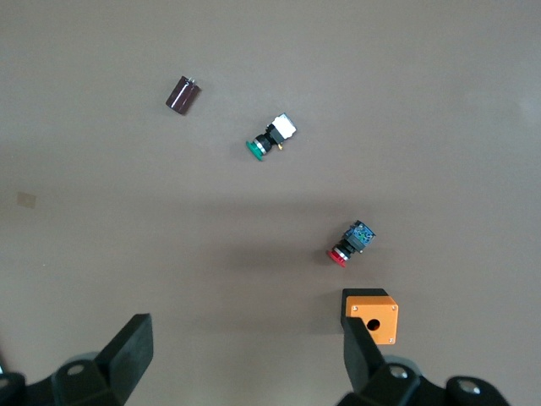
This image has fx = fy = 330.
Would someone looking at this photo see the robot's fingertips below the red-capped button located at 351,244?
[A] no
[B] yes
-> [B] yes
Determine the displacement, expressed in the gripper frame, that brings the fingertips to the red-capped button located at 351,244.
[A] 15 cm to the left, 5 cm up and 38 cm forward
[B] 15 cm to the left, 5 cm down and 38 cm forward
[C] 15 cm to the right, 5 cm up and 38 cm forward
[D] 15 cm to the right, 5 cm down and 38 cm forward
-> [D] 15 cm to the right, 5 cm down and 38 cm forward
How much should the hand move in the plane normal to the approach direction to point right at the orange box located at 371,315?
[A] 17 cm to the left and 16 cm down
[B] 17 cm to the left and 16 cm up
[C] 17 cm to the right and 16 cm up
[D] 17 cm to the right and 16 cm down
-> [D] 17 cm to the right and 16 cm down
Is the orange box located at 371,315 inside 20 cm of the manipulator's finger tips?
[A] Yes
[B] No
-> [B] No
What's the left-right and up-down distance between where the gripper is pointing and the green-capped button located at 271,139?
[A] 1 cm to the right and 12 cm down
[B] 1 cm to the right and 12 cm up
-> [B] 1 cm to the right and 12 cm up
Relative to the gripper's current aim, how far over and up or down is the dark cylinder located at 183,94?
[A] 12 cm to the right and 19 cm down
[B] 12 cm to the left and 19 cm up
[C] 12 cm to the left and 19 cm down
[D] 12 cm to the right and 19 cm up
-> [B] 12 cm to the left and 19 cm up
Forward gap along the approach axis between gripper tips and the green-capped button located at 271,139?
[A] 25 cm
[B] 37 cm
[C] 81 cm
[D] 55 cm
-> [B] 37 cm
